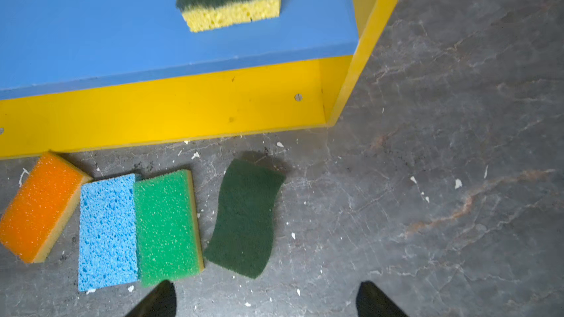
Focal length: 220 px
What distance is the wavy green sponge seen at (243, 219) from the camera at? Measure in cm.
Around 24.7 cm.
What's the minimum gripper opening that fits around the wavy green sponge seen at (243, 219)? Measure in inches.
Best guess: 2.5 in.
